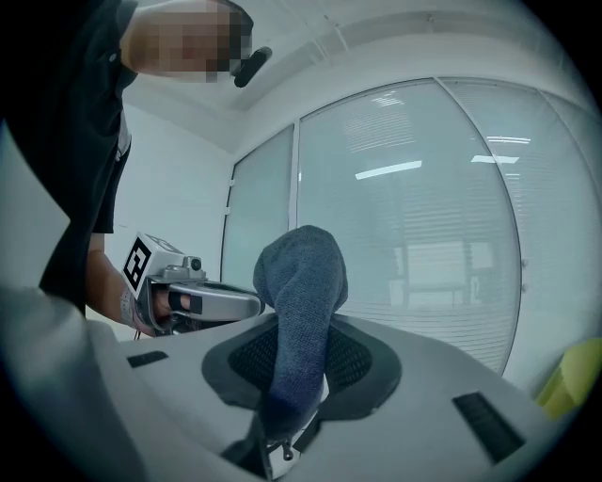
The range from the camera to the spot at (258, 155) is 120 centimeters.
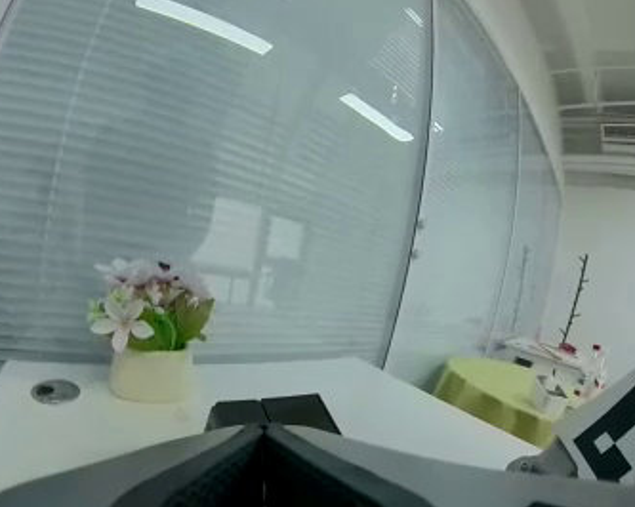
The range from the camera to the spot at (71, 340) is 35 centimeters.
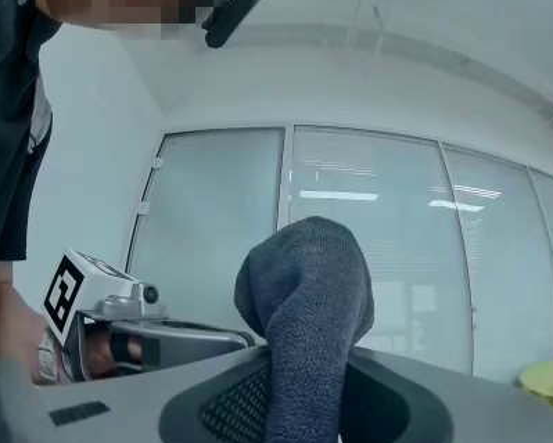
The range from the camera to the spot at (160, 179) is 133 centimeters.
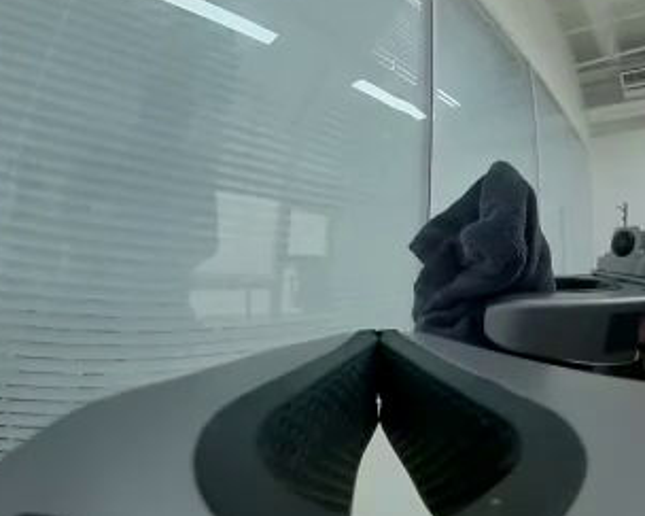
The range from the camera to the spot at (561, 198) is 174 centimeters.
